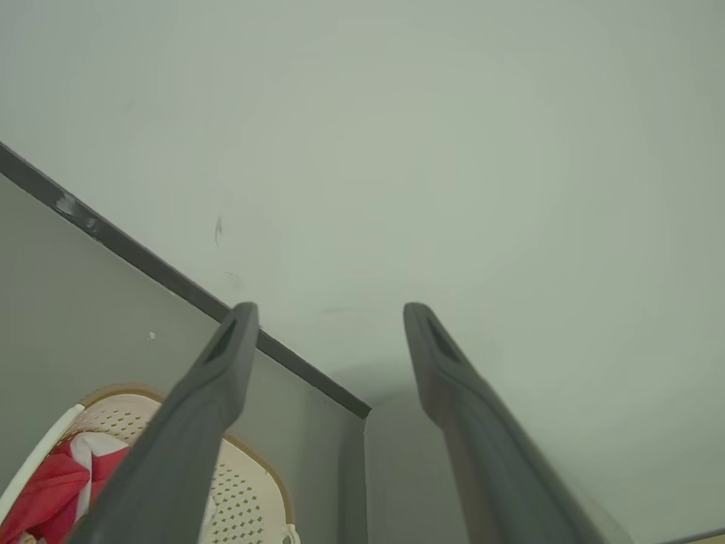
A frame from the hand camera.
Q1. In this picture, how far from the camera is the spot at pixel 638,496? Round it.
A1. About 124 cm from the camera.

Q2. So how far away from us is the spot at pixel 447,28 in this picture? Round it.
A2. Looks like 43 cm.

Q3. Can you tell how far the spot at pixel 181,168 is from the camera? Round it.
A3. Approximately 52 cm.

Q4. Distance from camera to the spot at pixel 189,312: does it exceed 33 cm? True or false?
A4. true

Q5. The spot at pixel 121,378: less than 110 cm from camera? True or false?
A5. true

